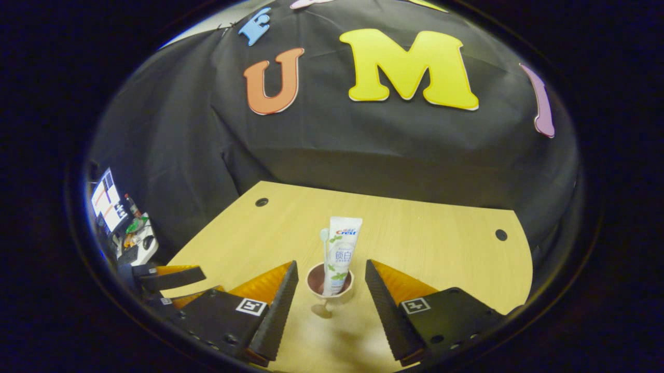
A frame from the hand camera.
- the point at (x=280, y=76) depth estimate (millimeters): 468
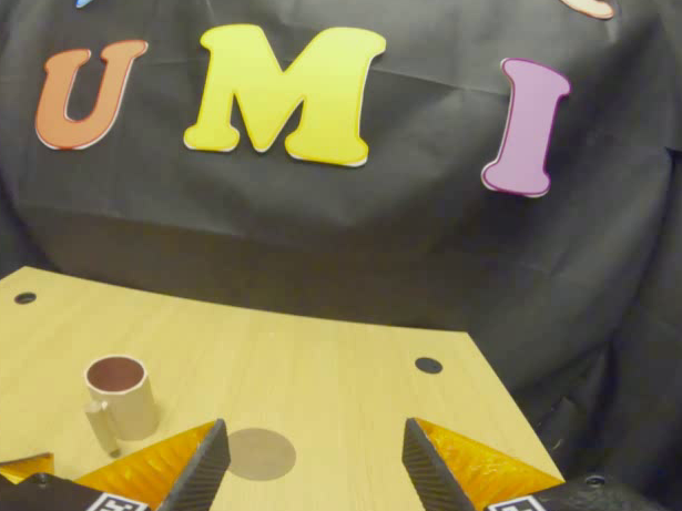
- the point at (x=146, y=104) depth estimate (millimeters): 551
